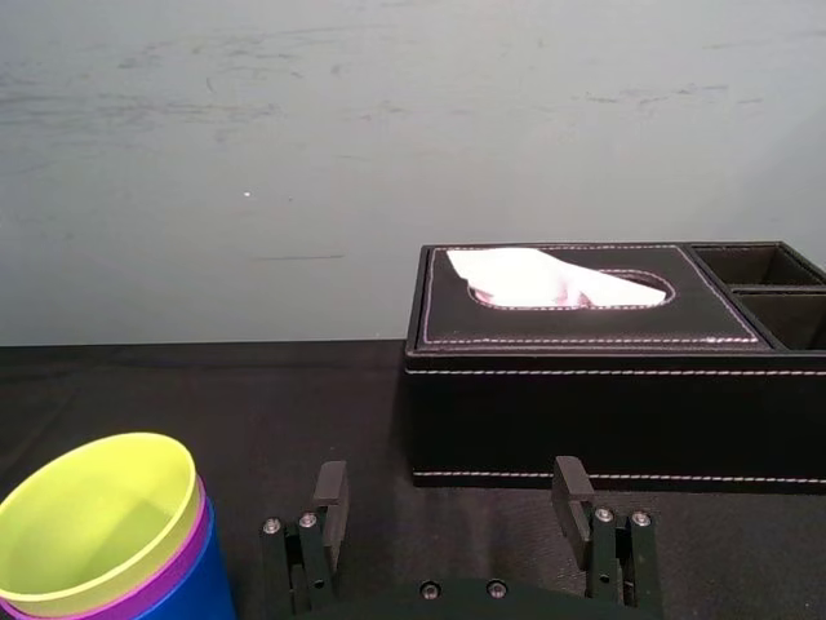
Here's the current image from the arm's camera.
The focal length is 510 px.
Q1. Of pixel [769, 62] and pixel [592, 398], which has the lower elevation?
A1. Pixel [592, 398]

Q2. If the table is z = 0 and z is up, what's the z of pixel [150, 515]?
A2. Approx. 2.7 inches

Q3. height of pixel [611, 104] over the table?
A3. Approx. 5.0 inches

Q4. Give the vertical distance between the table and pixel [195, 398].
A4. Approx. 0.0 inches

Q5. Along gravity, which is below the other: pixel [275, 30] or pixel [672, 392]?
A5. Pixel [672, 392]

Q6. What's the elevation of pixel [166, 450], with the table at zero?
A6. Approx. 4.0 inches

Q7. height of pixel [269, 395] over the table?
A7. Approx. 0.0 inches

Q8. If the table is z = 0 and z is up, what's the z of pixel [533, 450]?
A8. Approx. 1.2 inches

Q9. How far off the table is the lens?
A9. Approx. 9.6 inches

